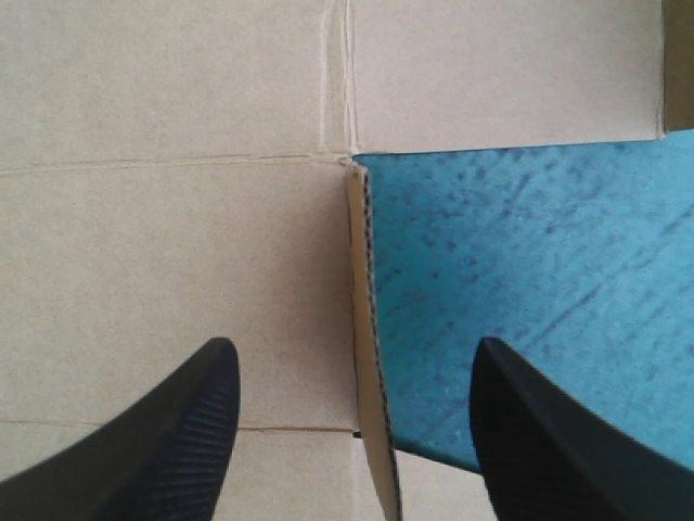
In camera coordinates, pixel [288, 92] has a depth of 0.19 meters.
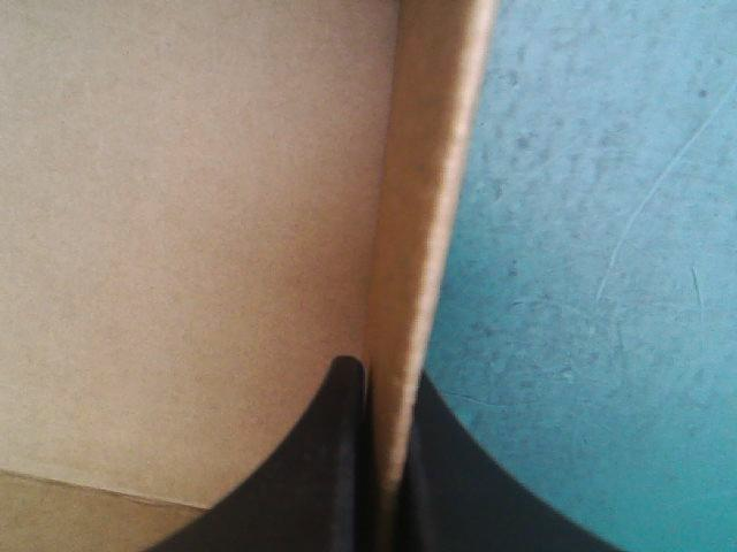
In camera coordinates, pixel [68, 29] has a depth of 0.17 meters.
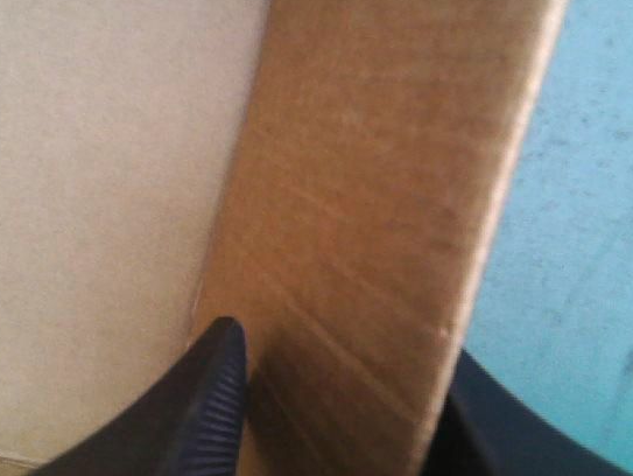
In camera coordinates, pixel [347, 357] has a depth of 0.10 meters.
